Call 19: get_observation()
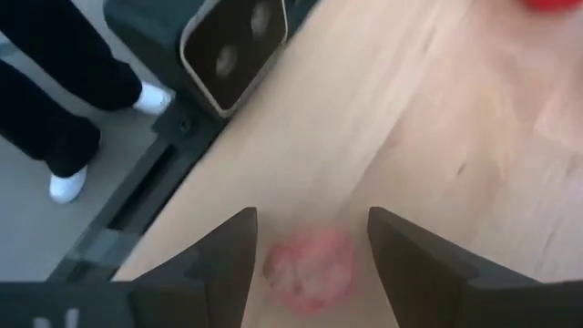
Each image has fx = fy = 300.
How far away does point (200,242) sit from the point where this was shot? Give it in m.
0.074

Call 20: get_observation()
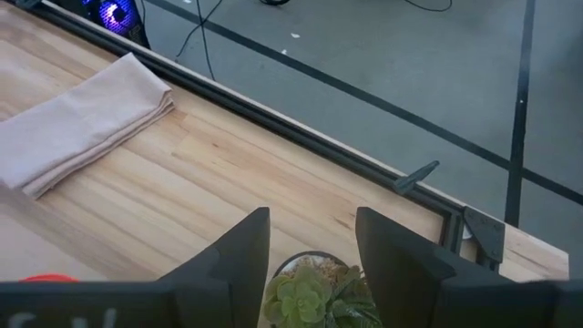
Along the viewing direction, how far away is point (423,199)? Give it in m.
0.427

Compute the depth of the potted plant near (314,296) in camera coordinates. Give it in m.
0.282

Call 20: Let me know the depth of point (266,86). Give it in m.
1.626

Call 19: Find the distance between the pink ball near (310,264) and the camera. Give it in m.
0.107

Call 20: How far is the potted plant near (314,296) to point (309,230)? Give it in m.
0.118

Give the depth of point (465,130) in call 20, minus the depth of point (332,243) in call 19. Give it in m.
1.596

